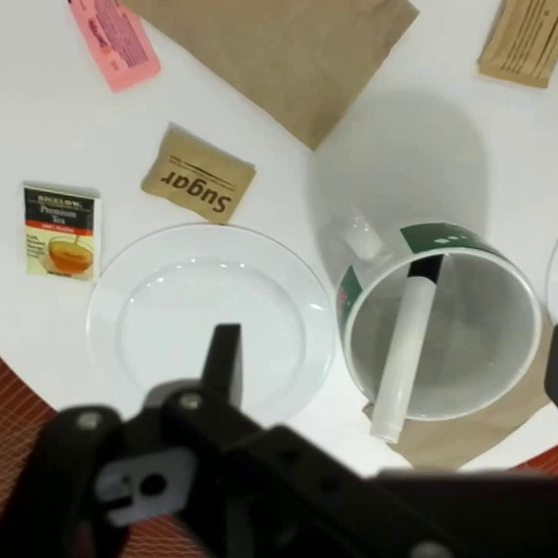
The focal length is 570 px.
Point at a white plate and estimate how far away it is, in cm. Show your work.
Pixel: (204, 284)
Edges: (95, 287), (332, 344)
Size in pixels = √((332 − 95)² + (344 − 287)²) = 244 px
Real size ≈ 18.0 cm
Depth = focal length × real size / size in pixels = 570 × 18.0 / 244 = 42.0 cm
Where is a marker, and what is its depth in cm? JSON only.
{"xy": [404, 353], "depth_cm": 33.9}
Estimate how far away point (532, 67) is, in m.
0.356
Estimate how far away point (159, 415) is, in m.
0.114
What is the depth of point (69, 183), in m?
0.378
